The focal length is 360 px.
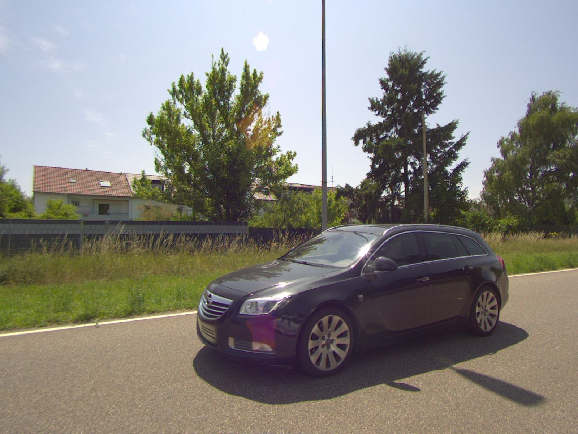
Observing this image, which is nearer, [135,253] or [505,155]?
[135,253]

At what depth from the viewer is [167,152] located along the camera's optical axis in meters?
19.6

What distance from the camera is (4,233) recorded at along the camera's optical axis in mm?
13954

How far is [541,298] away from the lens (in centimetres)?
729

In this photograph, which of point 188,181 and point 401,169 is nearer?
point 188,181

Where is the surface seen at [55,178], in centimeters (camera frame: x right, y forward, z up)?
(-2785, 4120, 444)

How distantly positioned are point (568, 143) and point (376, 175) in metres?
16.3

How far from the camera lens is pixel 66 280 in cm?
851

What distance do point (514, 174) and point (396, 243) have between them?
39.5m

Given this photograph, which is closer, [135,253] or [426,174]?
[135,253]

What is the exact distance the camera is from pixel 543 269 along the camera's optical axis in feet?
39.8

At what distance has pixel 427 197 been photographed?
28.8 metres

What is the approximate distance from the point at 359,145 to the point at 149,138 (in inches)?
675

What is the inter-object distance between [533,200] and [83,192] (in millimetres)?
48400

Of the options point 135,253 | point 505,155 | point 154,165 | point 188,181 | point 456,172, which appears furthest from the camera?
point 505,155

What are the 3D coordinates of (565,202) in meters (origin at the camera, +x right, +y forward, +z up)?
(29.17, 38.95, 1.45)

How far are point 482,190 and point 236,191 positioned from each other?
1273 inches

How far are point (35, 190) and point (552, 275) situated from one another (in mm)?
44844

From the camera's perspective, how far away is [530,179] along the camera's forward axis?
33927 mm

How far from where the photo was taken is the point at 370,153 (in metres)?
36.2

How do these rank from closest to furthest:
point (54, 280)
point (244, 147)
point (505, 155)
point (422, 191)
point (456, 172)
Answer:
point (54, 280) → point (244, 147) → point (422, 191) → point (456, 172) → point (505, 155)

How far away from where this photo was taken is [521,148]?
35.4 meters

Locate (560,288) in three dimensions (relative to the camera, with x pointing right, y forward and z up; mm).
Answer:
(6269, 8493, -1592)
